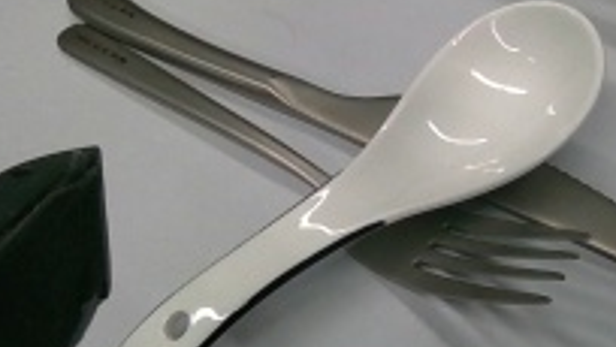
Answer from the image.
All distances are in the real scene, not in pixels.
(1) Judging from the image, how far is the spot at pixel <403, 76> from the spot at pixel <442, 158>? Roughly is fine. Answer in a sentence.
Solution: distance from the spot at pixel <403, 76> to the spot at pixel <442, 158> is roughly 0.05 m
(2) Which sits in front relative to the camera, the spot at pixel <49, 273> or the white ceramic spoon near <421, 155>? Answer in a sentence.
Solution: Of the spot at pixel <49, 273> and the white ceramic spoon near <421, 155>, the camera is closer to the spot at pixel <49, 273>.
(3) In terms of depth, which comes first from the camera: the spot at pixel <454, 212> or the spot at pixel <403, 76>? Answer in a sentence.
Solution: From the camera's viewpoint, the closer of the spot at pixel <454, 212> and the spot at pixel <403, 76> is the spot at pixel <454, 212>.
(4) Is the spot at pixel <442, 158> or the spot at pixel <282, 7> the nearer one? Answer in a sentence.
Solution: Between the spot at pixel <442, 158> and the spot at pixel <282, 7>, the lens is nearest to the spot at pixel <442, 158>.
(5) How far away from the viewer does the spot at pixel <122, 173> sit? Roughly is fine. Answer in a sentence.
Solution: The spot at pixel <122, 173> is at a depth of 0.19 m.
(6) Quick one: depth of the spot at pixel <415, 288>? Roughly is fine. Answer in a sentence.
Solution: From the viewpoint of this photo, the spot at pixel <415, 288> is 0.15 m away.
